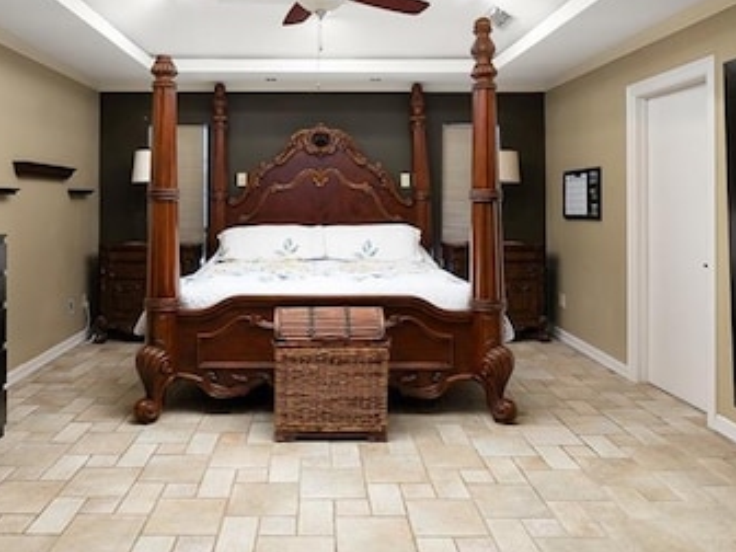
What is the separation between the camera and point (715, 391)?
371 centimetres

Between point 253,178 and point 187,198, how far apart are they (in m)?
0.63

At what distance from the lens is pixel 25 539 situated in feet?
7.74

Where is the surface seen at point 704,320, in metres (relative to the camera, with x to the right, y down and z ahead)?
(1.92, 0.24, 3.95)

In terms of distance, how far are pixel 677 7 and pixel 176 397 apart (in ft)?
12.1

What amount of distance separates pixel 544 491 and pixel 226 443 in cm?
152

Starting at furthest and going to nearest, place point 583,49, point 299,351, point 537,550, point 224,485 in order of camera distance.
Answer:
1. point 583,49
2. point 299,351
3. point 224,485
4. point 537,550

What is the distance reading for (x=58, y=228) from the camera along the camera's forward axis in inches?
191

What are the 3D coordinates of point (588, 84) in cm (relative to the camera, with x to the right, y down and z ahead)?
(173, -153, 516)

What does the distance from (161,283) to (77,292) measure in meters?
2.22

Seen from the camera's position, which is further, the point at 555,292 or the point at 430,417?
the point at 555,292

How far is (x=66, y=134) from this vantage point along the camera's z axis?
498 centimetres

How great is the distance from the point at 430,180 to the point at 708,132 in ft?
8.48

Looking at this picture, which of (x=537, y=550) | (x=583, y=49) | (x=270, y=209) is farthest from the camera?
(x=270, y=209)

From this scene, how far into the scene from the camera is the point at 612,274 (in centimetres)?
489

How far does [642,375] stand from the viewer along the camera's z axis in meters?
4.61

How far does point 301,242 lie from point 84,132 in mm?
2121

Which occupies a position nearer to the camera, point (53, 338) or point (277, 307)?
point (277, 307)

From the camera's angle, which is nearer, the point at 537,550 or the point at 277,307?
the point at 537,550

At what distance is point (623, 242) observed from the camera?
15.3 feet

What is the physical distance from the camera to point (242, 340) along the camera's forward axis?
3703 millimetres

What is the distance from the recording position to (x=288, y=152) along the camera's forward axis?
18.7ft

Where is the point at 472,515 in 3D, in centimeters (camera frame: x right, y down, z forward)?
(39, 92, 266)
